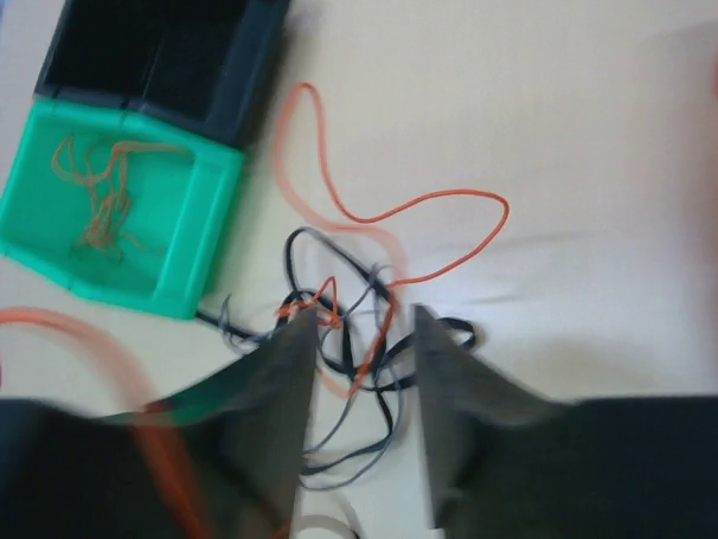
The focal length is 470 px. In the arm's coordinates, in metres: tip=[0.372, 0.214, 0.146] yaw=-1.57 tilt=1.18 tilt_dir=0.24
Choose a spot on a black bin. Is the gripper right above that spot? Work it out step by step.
Black bin: pixel (174, 46)
Going straight down, the gripper lands at: (483, 340)
Offset right in the image ≈ -0.253 m
Offset up in the image ≈ 0.263 m
Image right, in the arm's axes = (cos(yaw), sin(yaw)) = (cos(-1.57), sin(-1.57)) = (0.001, -1.000)
Image up, in the arm's axes = (-sin(yaw), cos(yaw)) = (1.000, 0.001)
Move = offset right · image right + offset up · image up = -0.253 · (0.001, -1.000) + 0.263 · (1.000, 0.001) = (0.263, 0.253) m
Goal = tip + move = (0.372, 0.214) + (0.263, 0.253) = (0.635, 0.467) m
Distance to move = √(0.263² + 0.253²) = 0.365 m
Lined up (within 0.02 m)? 0.365 ≥ 0.02, so no
